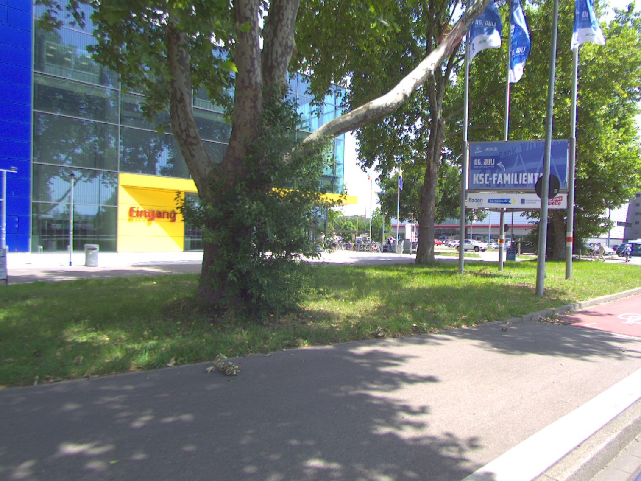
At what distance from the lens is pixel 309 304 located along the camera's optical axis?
7.38m

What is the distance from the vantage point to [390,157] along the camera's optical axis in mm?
23257

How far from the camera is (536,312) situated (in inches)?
314

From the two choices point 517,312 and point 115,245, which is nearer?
point 517,312

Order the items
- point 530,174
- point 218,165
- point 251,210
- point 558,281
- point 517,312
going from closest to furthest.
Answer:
point 251,210 → point 218,165 → point 517,312 → point 558,281 → point 530,174

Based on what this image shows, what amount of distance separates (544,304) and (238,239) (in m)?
6.50

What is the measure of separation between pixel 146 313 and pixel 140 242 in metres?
25.2

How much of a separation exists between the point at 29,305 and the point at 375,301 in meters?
6.31

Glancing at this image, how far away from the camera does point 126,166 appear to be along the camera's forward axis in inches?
1119

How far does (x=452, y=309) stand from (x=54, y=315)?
6.58 meters

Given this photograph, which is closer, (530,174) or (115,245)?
(530,174)

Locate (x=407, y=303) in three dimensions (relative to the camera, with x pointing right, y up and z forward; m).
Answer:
(1.63, -1.14, 7.87)

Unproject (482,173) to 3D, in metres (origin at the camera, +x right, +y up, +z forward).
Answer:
(5.30, 2.11, 13.59)

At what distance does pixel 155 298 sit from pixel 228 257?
3.12 metres

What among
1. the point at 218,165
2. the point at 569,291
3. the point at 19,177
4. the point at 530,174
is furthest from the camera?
the point at 19,177

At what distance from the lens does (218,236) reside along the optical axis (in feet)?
18.0

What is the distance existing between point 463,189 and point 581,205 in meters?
19.2

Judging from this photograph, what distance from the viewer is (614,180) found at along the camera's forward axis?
25.0 metres

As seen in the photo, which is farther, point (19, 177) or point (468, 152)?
point (19, 177)

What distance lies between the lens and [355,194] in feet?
126

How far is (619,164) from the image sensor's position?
25778mm

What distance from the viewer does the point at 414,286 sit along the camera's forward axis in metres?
10.2

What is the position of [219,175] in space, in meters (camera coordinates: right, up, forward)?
(-1.52, 0.94, 6.41)
